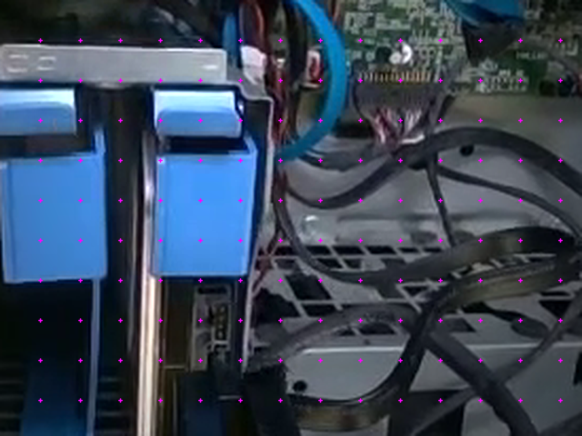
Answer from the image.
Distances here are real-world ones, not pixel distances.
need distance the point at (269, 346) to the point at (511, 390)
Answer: approximately 0.078 m
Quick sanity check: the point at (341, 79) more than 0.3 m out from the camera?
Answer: no
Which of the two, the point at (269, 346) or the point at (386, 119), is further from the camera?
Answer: the point at (386, 119)
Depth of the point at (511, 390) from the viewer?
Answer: approximately 0.275 m
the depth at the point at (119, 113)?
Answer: approximately 0.171 m
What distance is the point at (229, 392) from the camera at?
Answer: approximately 0.148 m
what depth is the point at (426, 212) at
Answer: approximately 0.353 m
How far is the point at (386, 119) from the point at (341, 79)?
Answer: approximately 0.116 m
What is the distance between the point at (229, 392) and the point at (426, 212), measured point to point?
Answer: approximately 0.217 m
